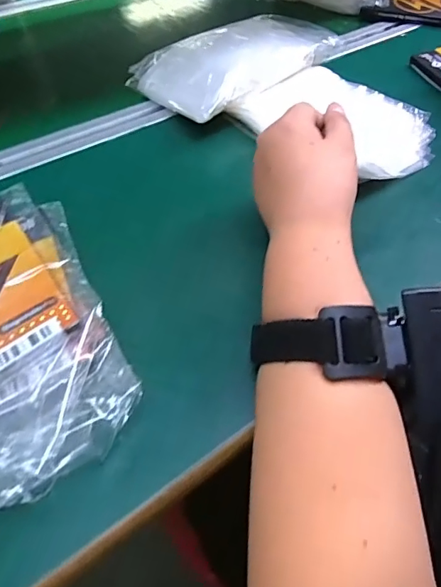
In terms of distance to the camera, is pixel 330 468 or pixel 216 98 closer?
pixel 330 468

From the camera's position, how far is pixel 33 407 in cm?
30.0

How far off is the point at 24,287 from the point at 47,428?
79 millimetres

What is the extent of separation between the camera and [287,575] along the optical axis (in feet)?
0.745

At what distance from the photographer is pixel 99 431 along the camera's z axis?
1.006 ft

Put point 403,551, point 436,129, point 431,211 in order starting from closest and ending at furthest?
point 403,551, point 431,211, point 436,129

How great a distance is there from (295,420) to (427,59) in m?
0.425

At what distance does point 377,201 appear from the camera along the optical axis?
1.200 ft

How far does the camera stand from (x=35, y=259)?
33.2cm

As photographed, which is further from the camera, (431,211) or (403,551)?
(431,211)

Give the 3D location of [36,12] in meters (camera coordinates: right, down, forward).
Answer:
(-0.255, -0.393, 0.652)

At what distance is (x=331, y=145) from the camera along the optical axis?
30.6 centimetres

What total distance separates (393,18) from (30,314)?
1.789 feet

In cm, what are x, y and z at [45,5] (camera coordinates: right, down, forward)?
(-24.9, -41.0, 65.9)

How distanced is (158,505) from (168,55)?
1.329 feet

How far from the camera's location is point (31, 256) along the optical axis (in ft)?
1.093

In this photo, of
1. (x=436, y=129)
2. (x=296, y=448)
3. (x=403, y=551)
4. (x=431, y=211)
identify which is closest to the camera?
(x=403, y=551)

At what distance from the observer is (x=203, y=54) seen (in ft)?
1.564

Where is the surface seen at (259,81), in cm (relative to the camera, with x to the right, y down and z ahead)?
(3.7, -20.8, 44.2)

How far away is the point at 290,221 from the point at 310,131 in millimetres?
71

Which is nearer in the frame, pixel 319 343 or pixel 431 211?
pixel 319 343

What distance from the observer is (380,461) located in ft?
0.845
